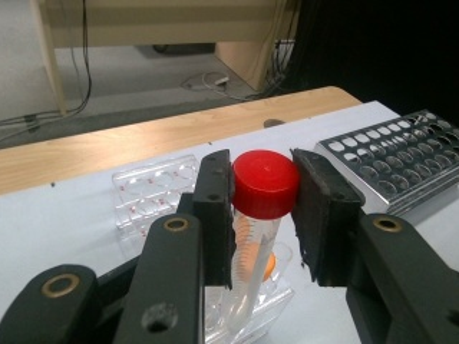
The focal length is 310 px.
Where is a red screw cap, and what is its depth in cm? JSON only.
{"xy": [278, 178], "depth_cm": 9.7}
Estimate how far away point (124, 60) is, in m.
2.060
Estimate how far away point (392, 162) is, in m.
0.345
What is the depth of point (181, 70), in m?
2.086
